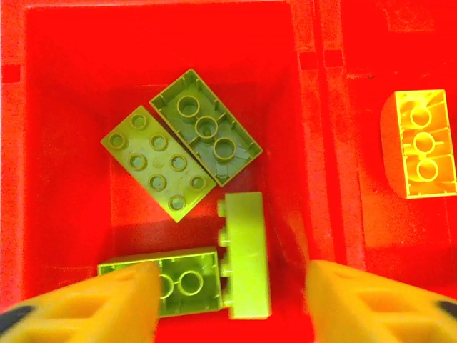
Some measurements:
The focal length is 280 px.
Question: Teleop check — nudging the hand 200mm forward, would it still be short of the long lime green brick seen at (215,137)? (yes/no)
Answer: No.

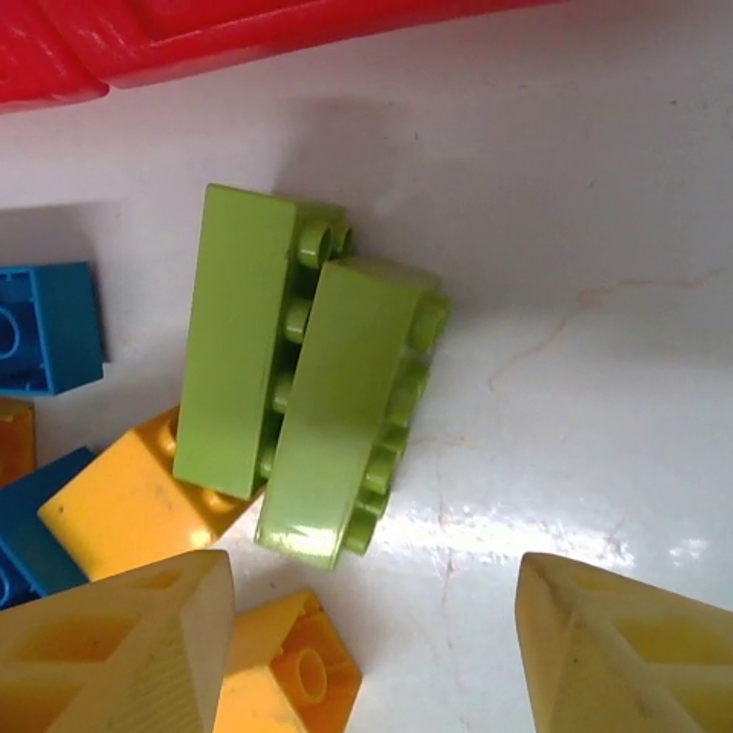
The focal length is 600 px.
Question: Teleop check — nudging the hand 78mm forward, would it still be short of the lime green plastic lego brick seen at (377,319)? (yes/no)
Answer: No.

